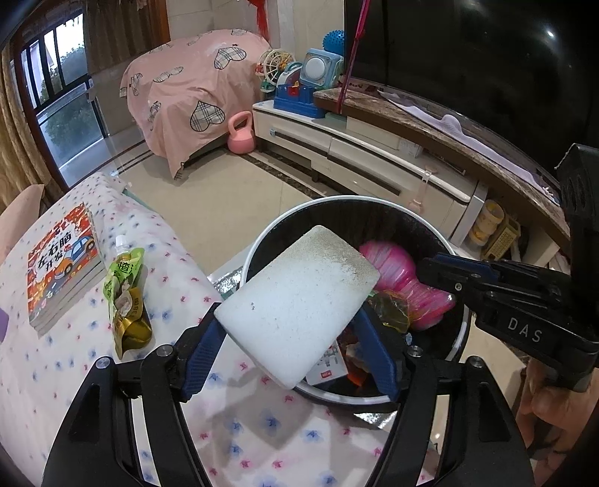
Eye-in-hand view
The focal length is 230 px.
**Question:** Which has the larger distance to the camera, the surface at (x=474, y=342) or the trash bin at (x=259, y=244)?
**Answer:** surface at (x=474, y=342)

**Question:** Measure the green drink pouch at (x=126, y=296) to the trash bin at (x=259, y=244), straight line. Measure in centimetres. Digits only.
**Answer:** 13.6

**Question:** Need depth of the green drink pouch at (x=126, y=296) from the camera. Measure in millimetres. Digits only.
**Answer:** 169

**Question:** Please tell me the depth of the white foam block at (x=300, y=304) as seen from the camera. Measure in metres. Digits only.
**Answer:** 0.100

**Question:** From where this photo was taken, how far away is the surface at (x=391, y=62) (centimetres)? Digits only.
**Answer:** 63.9

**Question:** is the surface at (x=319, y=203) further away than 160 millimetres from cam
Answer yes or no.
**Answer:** yes

